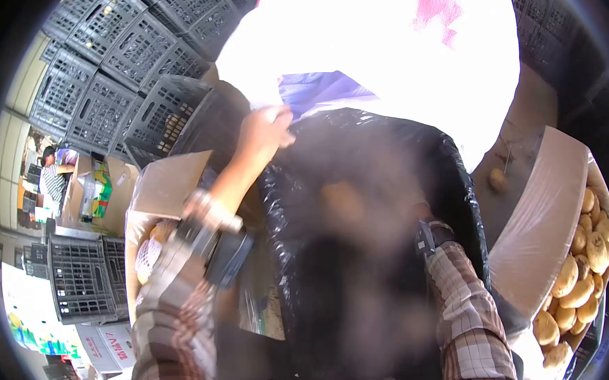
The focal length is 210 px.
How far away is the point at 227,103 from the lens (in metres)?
0.53

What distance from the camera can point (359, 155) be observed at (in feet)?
1.59

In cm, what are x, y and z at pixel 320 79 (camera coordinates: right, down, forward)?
(3.6, -26.4, 46.2)

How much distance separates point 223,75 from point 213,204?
25.1 centimetres

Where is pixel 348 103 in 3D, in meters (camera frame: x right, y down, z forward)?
(0.078, -0.159, 0.361)

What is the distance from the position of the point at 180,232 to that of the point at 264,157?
0.14m

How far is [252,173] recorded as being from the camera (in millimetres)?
271

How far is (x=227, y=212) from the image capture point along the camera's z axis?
24.6cm

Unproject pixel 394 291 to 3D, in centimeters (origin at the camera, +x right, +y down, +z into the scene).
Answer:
(24.8, 27.8, 50.5)

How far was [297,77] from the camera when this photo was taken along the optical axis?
0.46 metres

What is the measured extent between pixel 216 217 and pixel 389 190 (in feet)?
1.33

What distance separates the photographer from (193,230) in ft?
0.70

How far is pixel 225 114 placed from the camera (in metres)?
0.53

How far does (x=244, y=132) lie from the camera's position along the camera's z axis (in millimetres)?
278

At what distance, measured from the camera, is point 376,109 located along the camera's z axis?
1.145 ft
